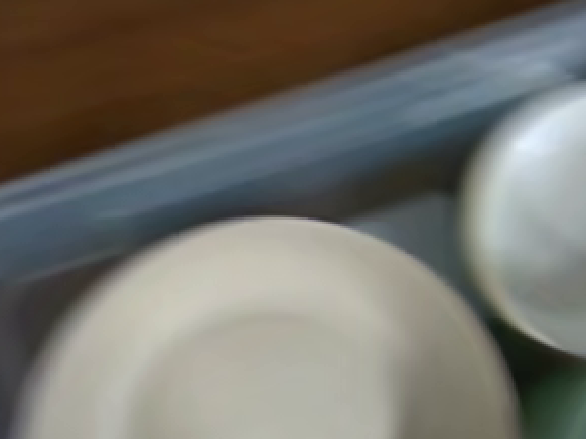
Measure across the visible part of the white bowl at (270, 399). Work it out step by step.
Physical size ≈ 20.3 cm
Edges: (21, 420), (514, 420)
Apparent size = 514 − 21 = 493 px
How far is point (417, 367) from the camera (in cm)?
31.3
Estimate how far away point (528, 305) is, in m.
0.32
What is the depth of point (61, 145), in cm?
33.6
